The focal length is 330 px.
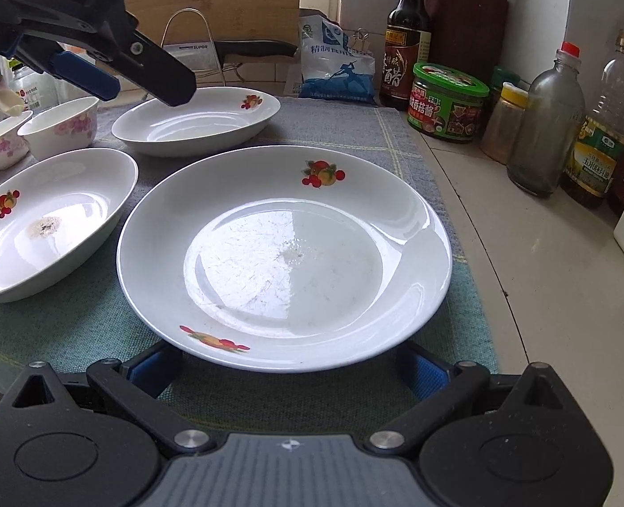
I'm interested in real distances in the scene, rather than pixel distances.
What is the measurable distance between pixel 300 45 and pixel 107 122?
0.310 m

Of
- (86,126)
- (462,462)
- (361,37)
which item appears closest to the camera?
(462,462)

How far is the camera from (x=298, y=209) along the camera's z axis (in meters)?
0.227

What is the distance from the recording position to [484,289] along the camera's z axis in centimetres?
19.4

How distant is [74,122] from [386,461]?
15.21 inches

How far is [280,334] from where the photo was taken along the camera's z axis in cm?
15.3

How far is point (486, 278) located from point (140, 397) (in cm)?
21.0

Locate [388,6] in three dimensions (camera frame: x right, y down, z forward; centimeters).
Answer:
(13.6, -41.7, 43.5)

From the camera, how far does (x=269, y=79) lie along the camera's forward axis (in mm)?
538

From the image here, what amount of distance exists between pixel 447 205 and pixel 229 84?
1.459 ft

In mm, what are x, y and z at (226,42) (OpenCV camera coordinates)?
(-123, -322, 415)

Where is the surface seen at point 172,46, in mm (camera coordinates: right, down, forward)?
(-213, -332, 414)

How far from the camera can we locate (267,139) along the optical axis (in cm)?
32.5

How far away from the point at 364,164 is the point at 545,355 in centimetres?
17.8

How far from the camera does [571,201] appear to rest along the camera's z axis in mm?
310

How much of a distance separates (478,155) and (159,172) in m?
0.356

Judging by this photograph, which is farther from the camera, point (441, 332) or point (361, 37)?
point (361, 37)

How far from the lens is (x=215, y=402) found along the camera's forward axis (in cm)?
12.9

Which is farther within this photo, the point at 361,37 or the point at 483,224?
the point at 361,37

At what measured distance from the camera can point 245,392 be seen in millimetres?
134

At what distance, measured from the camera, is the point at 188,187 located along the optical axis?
0.685ft

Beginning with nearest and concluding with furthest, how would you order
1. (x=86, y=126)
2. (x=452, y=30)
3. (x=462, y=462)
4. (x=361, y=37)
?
(x=462, y=462)
(x=86, y=126)
(x=452, y=30)
(x=361, y=37)

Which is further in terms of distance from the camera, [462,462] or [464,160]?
[464,160]
